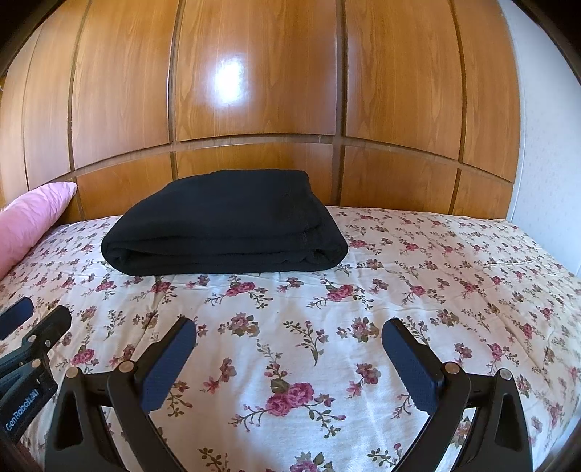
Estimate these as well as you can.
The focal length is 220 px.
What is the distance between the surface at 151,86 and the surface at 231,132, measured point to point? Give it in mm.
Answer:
258
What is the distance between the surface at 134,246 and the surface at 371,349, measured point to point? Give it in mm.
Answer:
263
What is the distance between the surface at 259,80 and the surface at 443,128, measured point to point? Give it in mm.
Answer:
506
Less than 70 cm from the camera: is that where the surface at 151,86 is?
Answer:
Yep
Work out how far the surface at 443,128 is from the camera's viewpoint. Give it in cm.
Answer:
44.2
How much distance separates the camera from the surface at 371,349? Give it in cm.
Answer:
15.6
